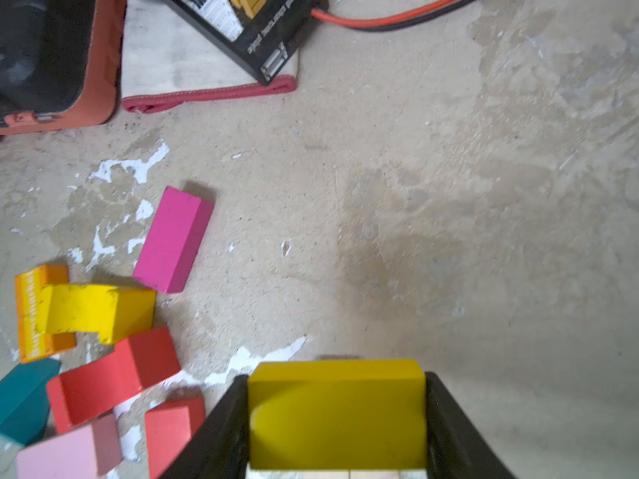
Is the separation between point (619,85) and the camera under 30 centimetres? Yes.
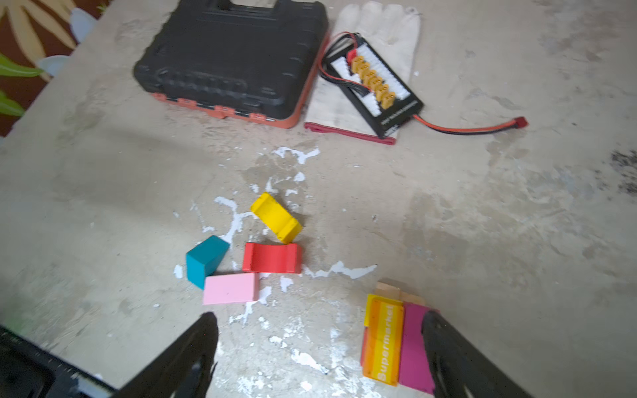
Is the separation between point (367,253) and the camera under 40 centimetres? Yes.
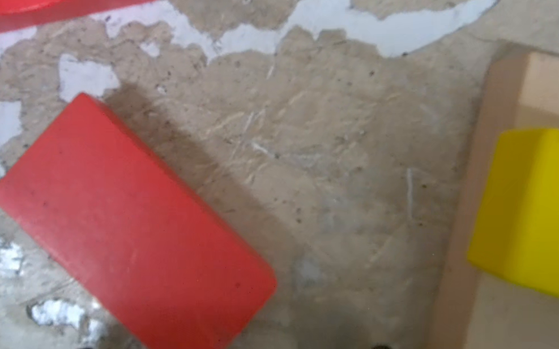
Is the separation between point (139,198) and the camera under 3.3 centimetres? No.
